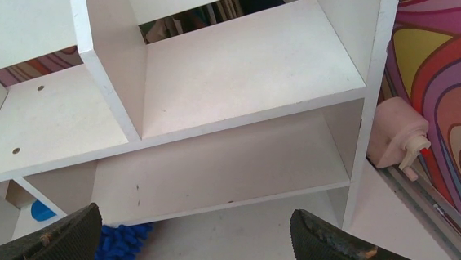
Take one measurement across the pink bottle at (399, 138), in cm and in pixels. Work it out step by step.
Physical size ≈ 8.8 cm
Opposite edges: (389, 166), (411, 105)
Size in pixels = √((411 - 389)² + (166 - 105)²) = 65 px
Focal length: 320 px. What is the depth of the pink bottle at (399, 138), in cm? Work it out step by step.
Depth = focal length · physical size / size in pixels = 320 · 8.8 / 65 = 43.3 cm
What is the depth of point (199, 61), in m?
0.311
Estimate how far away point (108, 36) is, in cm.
23.8
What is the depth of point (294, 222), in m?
0.145
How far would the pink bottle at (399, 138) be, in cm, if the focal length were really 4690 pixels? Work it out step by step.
Depth = focal length · physical size / size in pixels = 4690 · 8.8 / 65 = 635.0 cm
